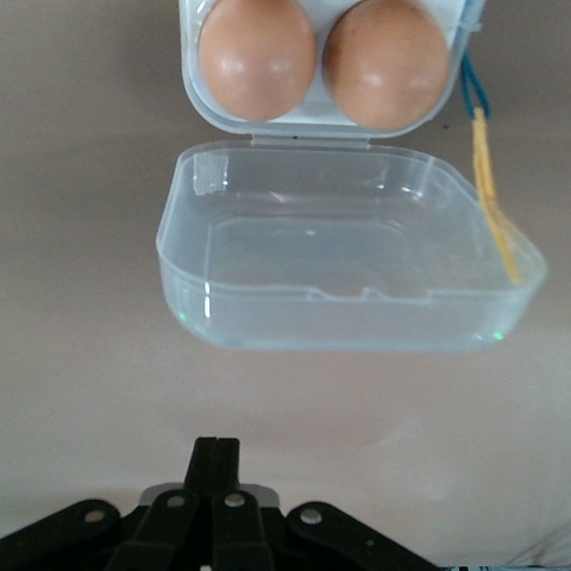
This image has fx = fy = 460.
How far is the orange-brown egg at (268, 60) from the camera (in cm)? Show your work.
Actual span ≈ 3.8 cm
Edges: (199, 60), (315, 60)
Span in the image = 315 - 199 = 116 px
Depth = focal length × actual span / span in the image = 460 × 3.8 / 116 = 15.1 cm
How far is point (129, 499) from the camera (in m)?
0.47
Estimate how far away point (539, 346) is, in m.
0.32
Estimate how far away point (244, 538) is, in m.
0.10
